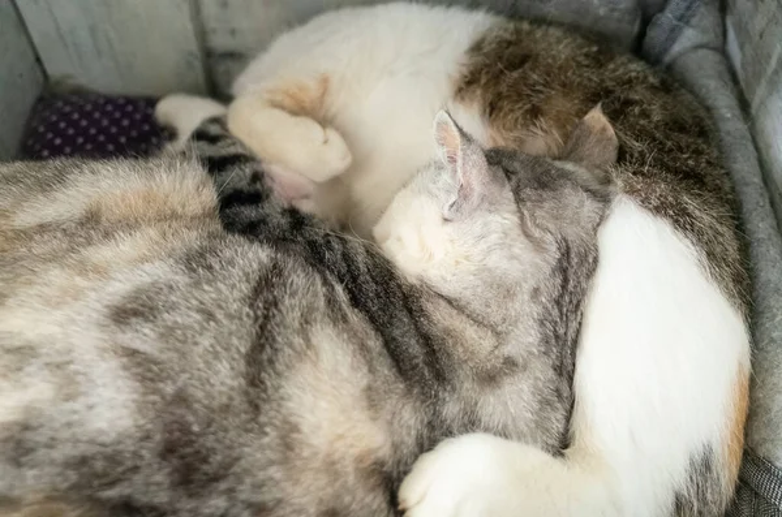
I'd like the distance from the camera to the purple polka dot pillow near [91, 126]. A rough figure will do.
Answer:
Maybe 82cm.
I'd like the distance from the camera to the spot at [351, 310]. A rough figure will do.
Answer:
Maybe 59cm.
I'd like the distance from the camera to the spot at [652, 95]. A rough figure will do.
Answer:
Maybe 71cm.
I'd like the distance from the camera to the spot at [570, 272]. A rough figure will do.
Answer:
Maybe 62cm.
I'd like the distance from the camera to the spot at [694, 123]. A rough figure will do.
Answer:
Maybe 71cm.
